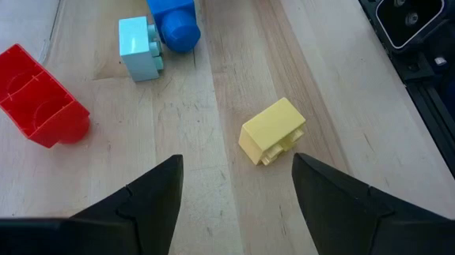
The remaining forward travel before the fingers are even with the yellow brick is three centimetres.
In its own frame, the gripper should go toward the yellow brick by two centimetres to the right and zero centimetres up.
